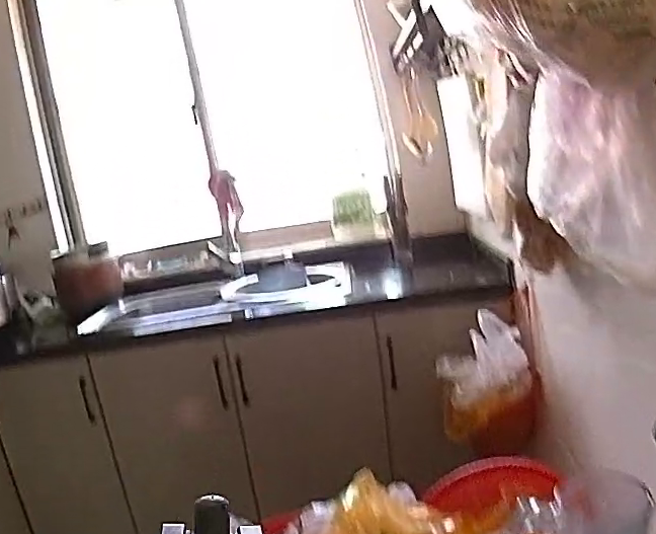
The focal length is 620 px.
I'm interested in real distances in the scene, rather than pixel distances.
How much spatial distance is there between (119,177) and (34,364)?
82.5cm

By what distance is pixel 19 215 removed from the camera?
1999 mm

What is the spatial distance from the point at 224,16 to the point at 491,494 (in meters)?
1.708

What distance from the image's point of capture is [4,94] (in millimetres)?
1931

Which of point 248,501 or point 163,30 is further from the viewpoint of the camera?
point 163,30

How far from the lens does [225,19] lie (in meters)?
1.988

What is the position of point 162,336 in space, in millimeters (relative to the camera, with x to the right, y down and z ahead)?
(-406, 169, 1487)

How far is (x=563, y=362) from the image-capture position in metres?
1.092

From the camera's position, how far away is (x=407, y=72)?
1.788 metres

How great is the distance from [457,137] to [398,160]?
0.879ft

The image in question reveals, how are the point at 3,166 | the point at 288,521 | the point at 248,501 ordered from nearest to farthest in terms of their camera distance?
the point at 288,521
the point at 248,501
the point at 3,166

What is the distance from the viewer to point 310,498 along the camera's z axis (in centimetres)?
155.8

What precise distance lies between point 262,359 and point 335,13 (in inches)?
46.98

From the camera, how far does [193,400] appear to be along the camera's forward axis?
151.7 cm

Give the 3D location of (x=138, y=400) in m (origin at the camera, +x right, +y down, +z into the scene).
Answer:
(-0.487, 0.341, 1.522)

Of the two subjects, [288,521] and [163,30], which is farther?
[163,30]

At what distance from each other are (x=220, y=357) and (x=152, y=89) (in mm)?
1060

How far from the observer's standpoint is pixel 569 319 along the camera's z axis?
3.408 feet

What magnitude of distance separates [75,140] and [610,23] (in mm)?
1998

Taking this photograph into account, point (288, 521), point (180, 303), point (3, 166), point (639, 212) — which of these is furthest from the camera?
point (3, 166)

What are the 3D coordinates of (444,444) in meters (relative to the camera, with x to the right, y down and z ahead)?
(0.306, 0.434, 1.515)

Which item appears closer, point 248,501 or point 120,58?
point 248,501

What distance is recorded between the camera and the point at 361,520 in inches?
33.60
